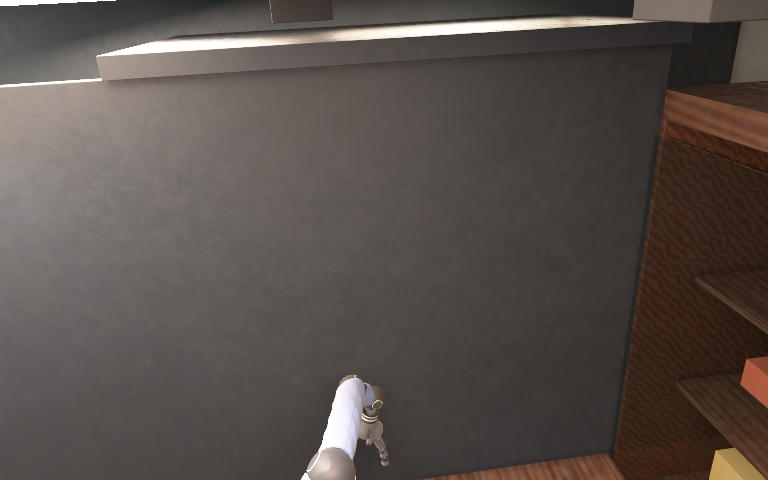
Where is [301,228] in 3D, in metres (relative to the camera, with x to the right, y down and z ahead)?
(-0.283, -0.039, 1.922)

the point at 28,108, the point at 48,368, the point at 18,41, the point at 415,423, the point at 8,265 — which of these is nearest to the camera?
the point at 28,108

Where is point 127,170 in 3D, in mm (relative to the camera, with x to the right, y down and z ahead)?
(-810, -220, 1770)

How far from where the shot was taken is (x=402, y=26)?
2.37 meters

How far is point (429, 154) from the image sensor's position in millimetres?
1881

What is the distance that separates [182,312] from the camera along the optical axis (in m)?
1.98

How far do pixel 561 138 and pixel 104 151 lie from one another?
4.884 feet

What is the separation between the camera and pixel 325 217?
6.293 feet

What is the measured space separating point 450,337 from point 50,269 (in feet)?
4.69

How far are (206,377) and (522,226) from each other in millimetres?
1298

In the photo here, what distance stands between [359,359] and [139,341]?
2.630 ft

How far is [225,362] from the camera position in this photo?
6.845ft

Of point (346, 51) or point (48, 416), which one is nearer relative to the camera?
point (346, 51)

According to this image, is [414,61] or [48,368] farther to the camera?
[48,368]

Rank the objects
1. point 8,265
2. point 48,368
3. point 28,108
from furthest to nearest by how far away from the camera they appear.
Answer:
point 48,368 → point 8,265 → point 28,108

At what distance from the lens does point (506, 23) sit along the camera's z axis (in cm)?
216.7

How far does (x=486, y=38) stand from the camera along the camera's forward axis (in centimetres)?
174.0

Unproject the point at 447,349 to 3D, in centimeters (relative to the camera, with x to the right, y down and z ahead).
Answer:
(24.9, 42.9, 219.6)

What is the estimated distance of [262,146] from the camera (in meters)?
1.80

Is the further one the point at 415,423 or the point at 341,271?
the point at 415,423

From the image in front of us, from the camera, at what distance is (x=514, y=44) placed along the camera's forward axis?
1.76 m

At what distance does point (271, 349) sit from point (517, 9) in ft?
6.98

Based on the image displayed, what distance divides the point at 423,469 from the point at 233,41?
6.173ft
